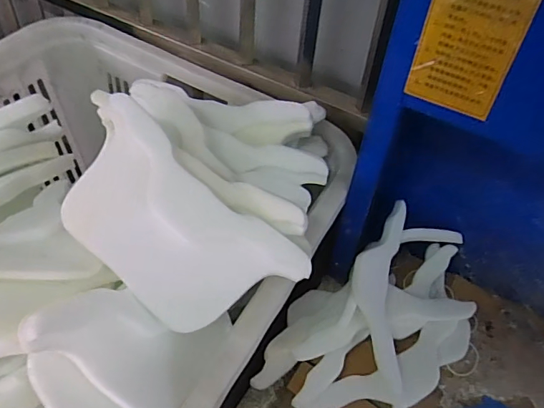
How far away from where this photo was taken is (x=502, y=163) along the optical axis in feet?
1.930

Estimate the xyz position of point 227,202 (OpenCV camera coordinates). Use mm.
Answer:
(-44, -2, 465)

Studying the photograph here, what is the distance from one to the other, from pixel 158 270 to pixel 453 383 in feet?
1.281

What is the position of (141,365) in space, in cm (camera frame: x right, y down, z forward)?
(-11.7, 14.5, 41.5)

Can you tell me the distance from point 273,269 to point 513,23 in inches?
11.50

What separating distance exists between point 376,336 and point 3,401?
0.390 m

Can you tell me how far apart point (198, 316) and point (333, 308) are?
202mm

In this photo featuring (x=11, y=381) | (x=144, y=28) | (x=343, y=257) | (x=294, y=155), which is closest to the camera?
(x=11, y=381)

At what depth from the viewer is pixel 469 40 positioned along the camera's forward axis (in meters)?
0.398

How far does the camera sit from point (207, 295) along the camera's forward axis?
1.454 ft

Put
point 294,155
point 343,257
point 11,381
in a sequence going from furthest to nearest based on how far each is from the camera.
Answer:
point 343,257, point 294,155, point 11,381

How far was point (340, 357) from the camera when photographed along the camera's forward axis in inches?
22.12

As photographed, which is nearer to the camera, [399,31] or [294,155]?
[399,31]

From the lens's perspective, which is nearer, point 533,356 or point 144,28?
point 533,356

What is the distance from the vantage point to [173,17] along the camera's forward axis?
76.7 centimetres

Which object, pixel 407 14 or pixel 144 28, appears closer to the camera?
pixel 407 14

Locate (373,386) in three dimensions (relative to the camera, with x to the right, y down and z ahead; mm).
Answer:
(119, 215, 545)

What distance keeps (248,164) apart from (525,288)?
16.68 inches

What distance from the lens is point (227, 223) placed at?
44.9cm

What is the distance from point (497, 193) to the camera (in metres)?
0.606

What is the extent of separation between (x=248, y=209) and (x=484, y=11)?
0.270 m

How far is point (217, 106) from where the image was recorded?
1.849 feet

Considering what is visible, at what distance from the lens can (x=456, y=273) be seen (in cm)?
67.1
